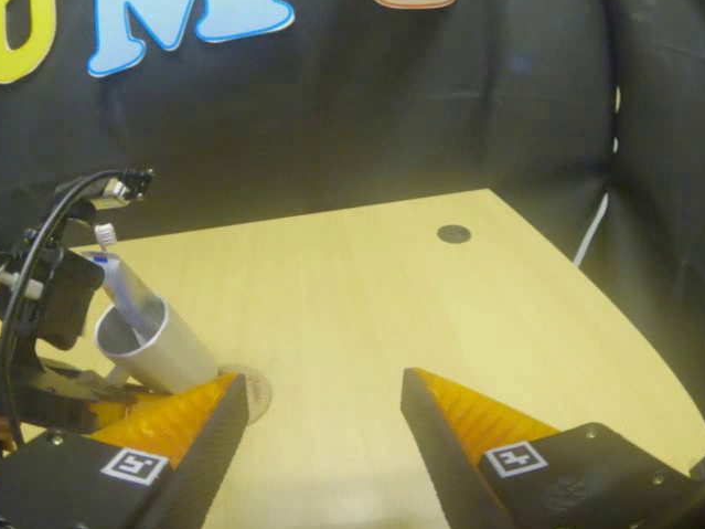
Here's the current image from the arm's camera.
The distance from the camera to the surface at (121, 226) is 61.2 cm.
Of the surface at (598, 148) and the surface at (70, 143), nearest the camera position is the surface at (70, 143).
The surface at (319, 187) lies at roughly 61.6 cm from the camera.
The distance between the lens and the surface at (164, 81) is 44.3 cm.
The camera's distance to the surface at (277, 324) comes out to 41.8 cm.
